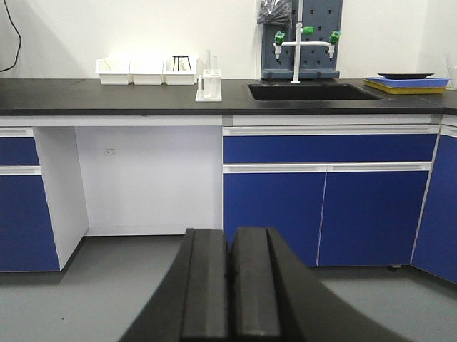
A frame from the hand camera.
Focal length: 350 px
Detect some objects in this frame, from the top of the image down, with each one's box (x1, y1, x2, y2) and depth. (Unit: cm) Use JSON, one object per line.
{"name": "dark blue pegboard", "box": [261, 0, 343, 80], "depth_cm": 181.5}
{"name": "white plastic pipette stand", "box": [195, 50, 222, 102], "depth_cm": 135.3}
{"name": "white plastic bin", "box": [164, 56, 197, 85], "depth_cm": 169.5}
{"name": "white plastic bin", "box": [96, 58, 132, 85], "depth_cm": 168.8}
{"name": "white plastic bin", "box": [130, 59, 163, 85], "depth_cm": 169.1}
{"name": "black shallow bowl", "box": [378, 73, 433, 80], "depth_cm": 151.4}
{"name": "blue tray", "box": [364, 77, 449, 88], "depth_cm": 146.2}
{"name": "yellow tray", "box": [363, 79, 446, 95], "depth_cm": 149.3}
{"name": "black sink", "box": [248, 83, 380, 101], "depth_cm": 174.3}
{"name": "blue cabinet", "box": [412, 135, 457, 282], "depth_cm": 138.8}
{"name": "blue cabinet", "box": [318, 171, 428, 266], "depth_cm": 141.0}
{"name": "blue cabinet", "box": [224, 173, 325, 266], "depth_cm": 137.7}
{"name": "blue cabinet", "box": [0, 175, 59, 271], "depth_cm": 140.4}

